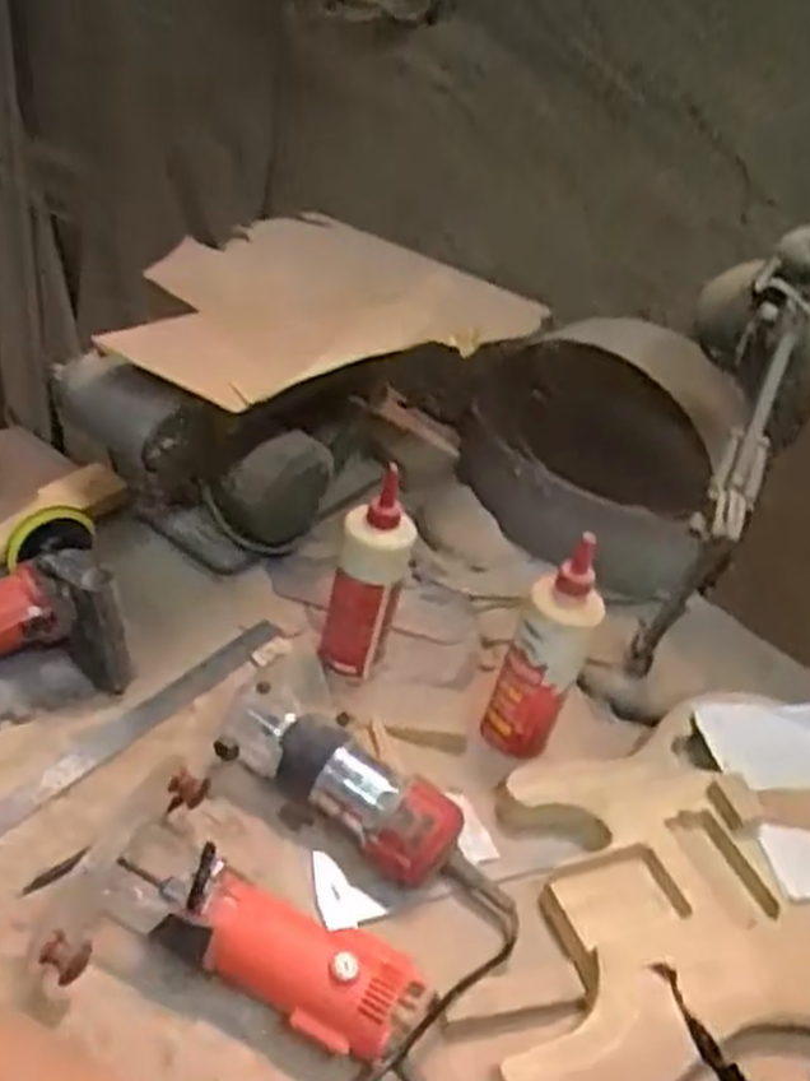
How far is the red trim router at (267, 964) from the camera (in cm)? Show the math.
Edges: (120, 858), (401, 1036)
Real span ≈ 24.2 cm
Apparent span = sqrt((401 - 120)^2 + (1036 - 858)^2) = 333 px
Focal length ≈ 990 px
Depth = focal length * real span / apparent span = 990 * 24.2 / 333 = 71.9 cm
